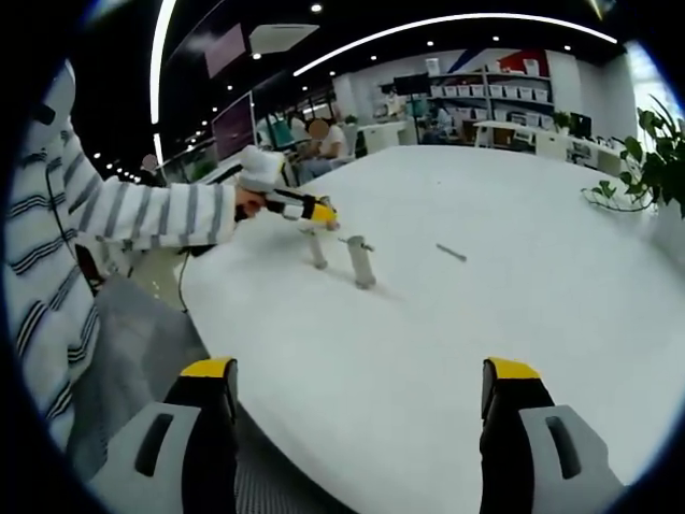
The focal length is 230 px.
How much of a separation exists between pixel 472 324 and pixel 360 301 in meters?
0.127

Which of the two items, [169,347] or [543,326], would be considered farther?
[169,347]

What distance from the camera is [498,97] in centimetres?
293.0

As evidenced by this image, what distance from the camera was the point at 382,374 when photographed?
7.00 inches

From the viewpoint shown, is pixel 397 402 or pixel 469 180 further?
pixel 469 180

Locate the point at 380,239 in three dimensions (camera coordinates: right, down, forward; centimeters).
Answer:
(6.0, -2.9, 36.1)

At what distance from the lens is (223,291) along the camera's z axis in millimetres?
350

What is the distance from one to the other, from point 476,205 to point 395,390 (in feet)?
1.221

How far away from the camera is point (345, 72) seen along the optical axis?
4.455 metres

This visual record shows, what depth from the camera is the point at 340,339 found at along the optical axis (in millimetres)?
222

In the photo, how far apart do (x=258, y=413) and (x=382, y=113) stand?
17.852 ft

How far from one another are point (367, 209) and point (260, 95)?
195.9cm

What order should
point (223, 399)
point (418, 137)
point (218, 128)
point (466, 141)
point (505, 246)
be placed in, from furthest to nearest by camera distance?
point (466, 141), point (418, 137), point (218, 128), point (505, 246), point (223, 399)

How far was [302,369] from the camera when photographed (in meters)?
0.201

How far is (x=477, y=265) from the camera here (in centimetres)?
25.4

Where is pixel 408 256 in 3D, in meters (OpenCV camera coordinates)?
(0.090, -0.001, 0.306)

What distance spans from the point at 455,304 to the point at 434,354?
0.064 metres

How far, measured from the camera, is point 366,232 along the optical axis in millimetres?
391

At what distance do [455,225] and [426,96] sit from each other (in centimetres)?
554.8

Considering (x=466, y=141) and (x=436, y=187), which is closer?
(x=436, y=187)

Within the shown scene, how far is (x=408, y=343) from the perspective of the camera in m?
0.197

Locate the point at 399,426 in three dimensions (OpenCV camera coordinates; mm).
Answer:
(42, 129, 135)

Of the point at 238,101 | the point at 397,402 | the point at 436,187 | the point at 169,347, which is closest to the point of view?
the point at 397,402
